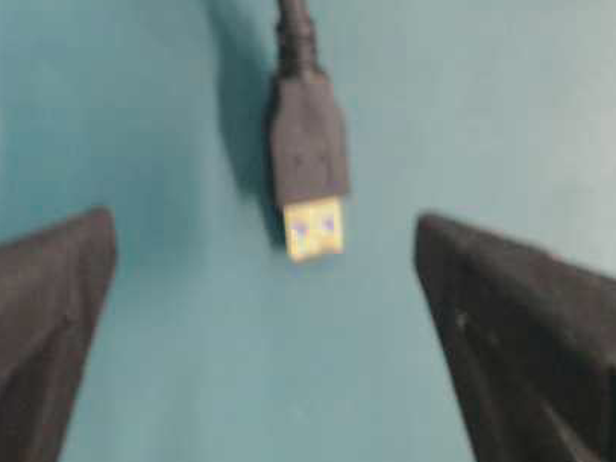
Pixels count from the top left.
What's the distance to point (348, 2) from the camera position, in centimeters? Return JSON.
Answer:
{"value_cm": 20.9}
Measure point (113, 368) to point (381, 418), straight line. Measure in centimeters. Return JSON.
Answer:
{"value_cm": 6.2}
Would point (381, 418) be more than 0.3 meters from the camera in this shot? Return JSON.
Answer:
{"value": false}
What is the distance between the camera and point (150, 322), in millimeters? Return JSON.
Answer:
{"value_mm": 209}
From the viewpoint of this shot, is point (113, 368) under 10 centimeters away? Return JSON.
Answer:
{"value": false}
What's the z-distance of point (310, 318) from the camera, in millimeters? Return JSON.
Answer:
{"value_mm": 217}
